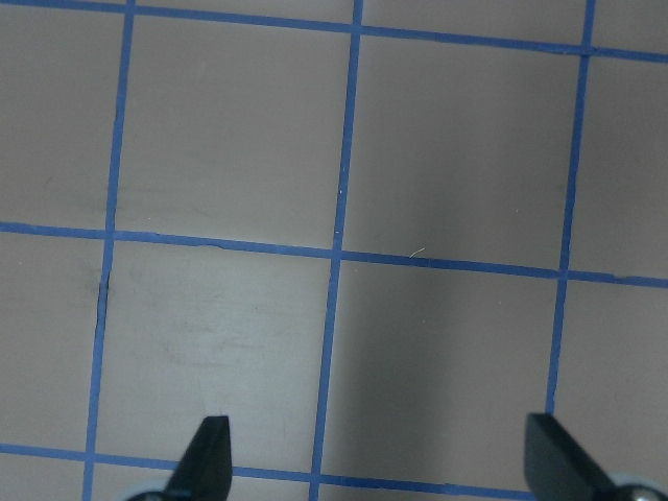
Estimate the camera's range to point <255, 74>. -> 51.1 cm from the camera.
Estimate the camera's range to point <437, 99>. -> 51.1 cm from the camera.
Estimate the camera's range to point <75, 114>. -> 51.1 cm from the camera.
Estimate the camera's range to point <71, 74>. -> 51.1 cm from the camera.
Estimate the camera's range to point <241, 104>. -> 51.1 cm from the camera.
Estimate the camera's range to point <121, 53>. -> 51.1 cm from the camera.
